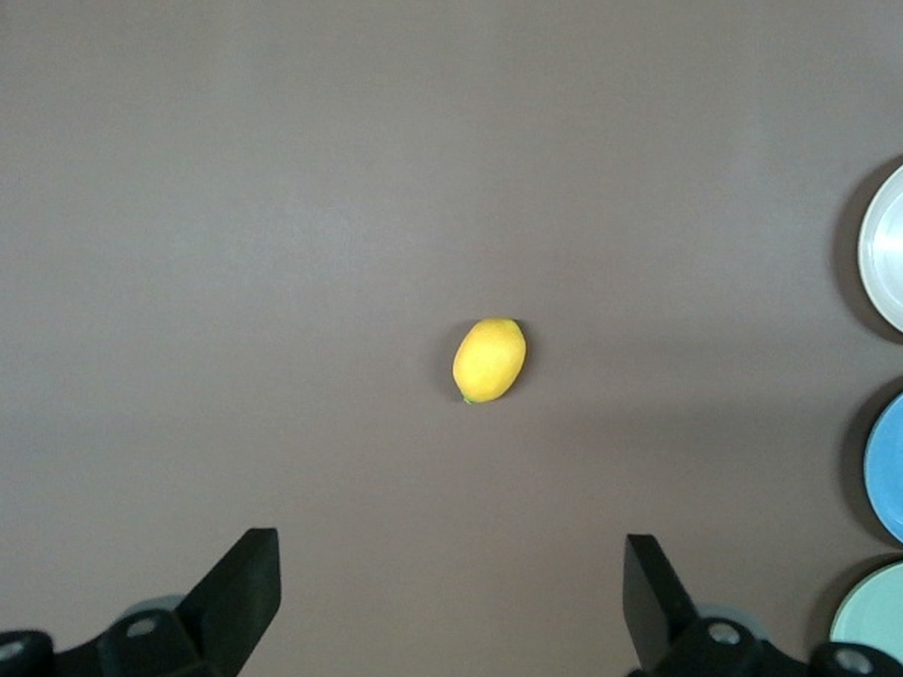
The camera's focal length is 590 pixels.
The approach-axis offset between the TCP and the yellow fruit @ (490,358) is 15 inches.
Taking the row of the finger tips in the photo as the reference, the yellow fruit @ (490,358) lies above it.
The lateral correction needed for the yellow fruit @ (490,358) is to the right.
